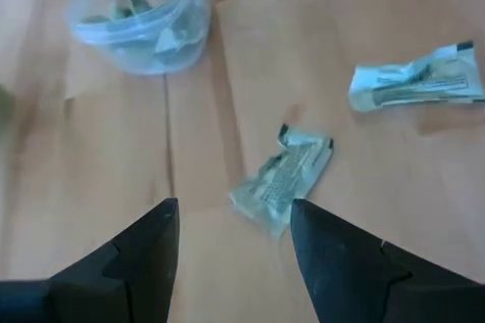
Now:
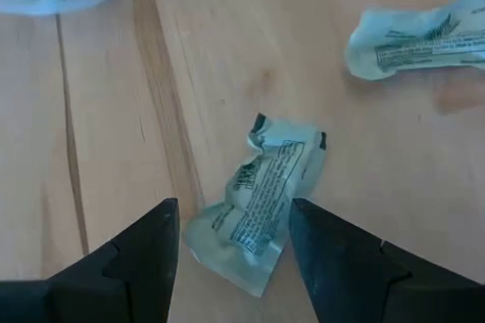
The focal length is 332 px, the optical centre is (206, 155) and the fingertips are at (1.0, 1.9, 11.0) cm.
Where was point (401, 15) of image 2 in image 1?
[385, 68]
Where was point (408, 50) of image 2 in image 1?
[395, 90]
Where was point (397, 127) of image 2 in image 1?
[386, 142]
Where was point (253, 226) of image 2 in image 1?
[275, 192]
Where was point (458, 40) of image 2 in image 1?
[433, 82]
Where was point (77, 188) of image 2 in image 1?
[170, 176]
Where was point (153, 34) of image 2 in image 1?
[223, 84]
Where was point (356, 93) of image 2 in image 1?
[358, 120]
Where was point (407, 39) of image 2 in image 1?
[394, 83]
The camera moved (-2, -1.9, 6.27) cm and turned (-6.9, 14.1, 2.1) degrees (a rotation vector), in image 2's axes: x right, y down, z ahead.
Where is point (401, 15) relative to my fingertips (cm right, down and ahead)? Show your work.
Same point in image 1: (385, 68)
Lens distortion: small
Without the rotation = (385, 68) rotated by (6.9, -14.1, -2.1) degrees = (291, 29)
Parallax in x = 291 - 401 = -110 px
Pixels from centre = 291 - 206 = 85 px
Depth = (focal length * move right - pixels from centre * move ahead) / parallax = (332 * (-2) - 85 * 6.27) / (-110) = (-664 - 532.95) / (-110) = -1196.95 / (-110) = 10.9 cm
Right of the camera = (x - centre x) * depth / focal length = (401 - 206) * 10.9 / 332 = 6.4 cm
Down from the camera = (y - centre y) * depth / focal length = (15 - 155) * 10.9 / 332 = -4.6 cm
From the fingertips = (right, down, depth) - fingertips = (6.4, -4.6, 10.9) - (1.0, 1.9, 11.0) = (5.4, -6.5, -0.1) cm
Between the fingers? no
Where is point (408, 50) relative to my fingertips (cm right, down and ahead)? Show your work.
Same point in image 1: (395, 90)
Lens distortion: small
Without the rotation = (395, 90) rotated by (6.9, -14.1, -2.1) degrees = (299, 51)
Parallax in x = 299 - 408 = -109 px
Pixels from centre = 299 - 206 = 93 px
Depth = (focal length * move right - pixels from centre * move ahead) / parallax = (332 * (-2) - 93 * 6.27) / (-109) = (-664 - 583.11) / (-109) = -1247.11 / (-109) = 11.4 cm
Right of the camera = (x - centre x) * depth / focal length = (408 - 206) * 11.4 / 332 = 6.9 cm
Down from the camera = (y - centre y) * depth / focal length = (50 - 155) * 11.4 / 332 = -3.6 cm
From the fingertips = (right, down, depth) - fingertips = (6.9, -3.6, 11.4) - (1.0, 1.9, 11.0) = (5.9, -5.5, 0.4) cm
Between the fingers? no
